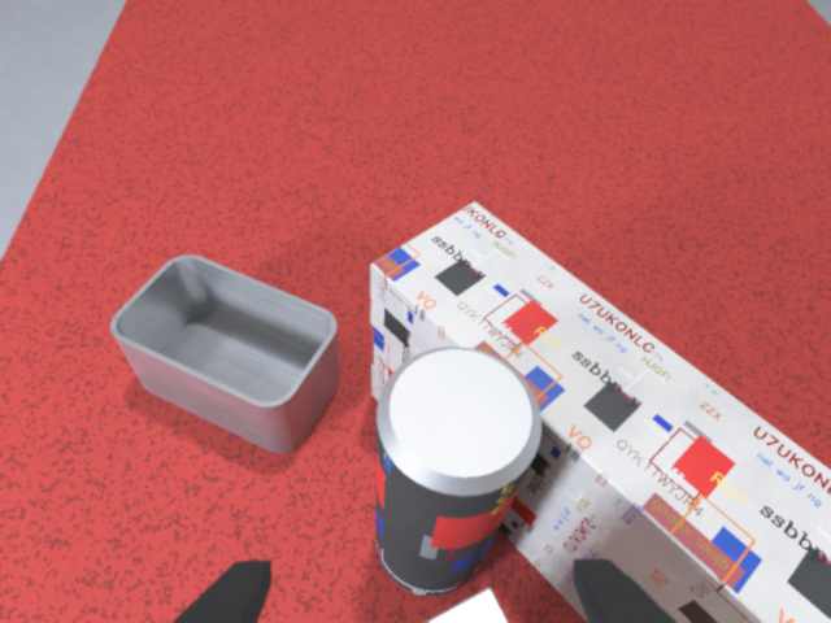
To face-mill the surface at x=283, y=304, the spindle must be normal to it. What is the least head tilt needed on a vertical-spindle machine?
89 deg
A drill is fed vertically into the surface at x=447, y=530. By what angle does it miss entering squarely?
90 deg
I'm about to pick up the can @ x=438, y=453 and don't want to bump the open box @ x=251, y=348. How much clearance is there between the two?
0.058 metres
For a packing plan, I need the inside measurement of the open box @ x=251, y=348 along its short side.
0.058 metres
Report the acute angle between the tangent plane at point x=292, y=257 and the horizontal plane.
0 deg
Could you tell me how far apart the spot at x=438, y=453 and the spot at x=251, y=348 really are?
0.204 metres
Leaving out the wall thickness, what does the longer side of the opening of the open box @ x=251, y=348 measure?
0.100 metres
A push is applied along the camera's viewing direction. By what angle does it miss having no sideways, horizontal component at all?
38 deg
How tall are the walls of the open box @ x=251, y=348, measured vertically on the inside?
0.048 metres
